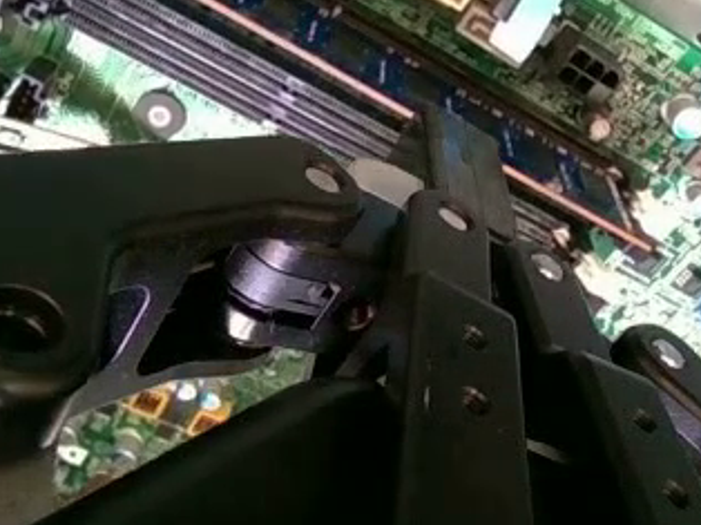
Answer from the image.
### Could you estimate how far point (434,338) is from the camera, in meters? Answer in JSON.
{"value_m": 0.089}

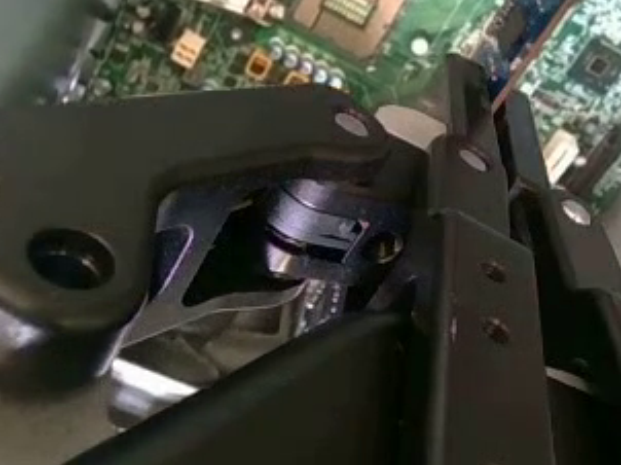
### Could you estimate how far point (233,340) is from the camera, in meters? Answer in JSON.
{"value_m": 0.318}

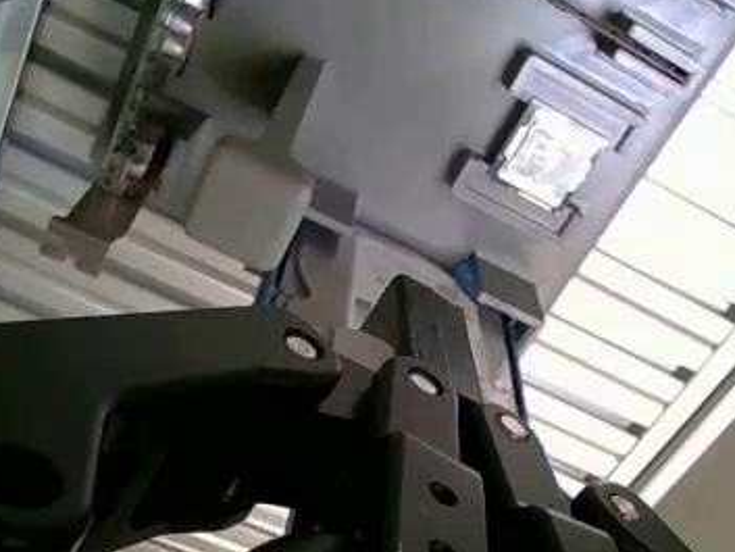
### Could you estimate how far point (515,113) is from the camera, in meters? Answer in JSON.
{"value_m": 0.348}

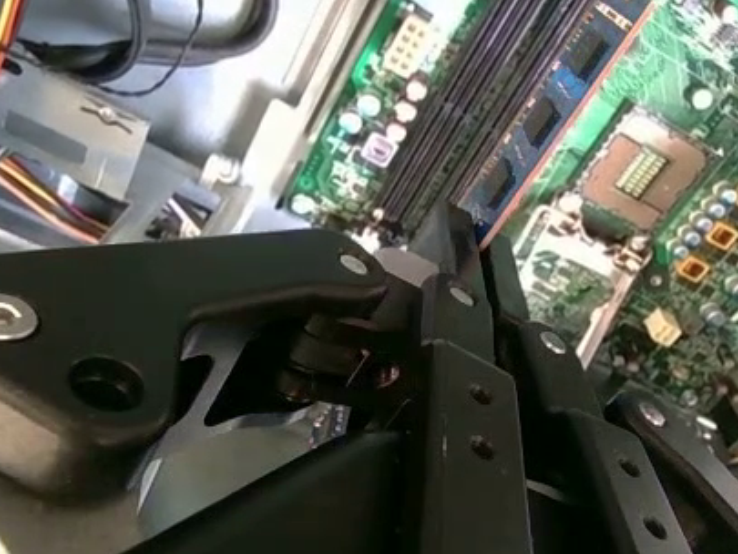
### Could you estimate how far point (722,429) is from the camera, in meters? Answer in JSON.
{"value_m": 0.328}

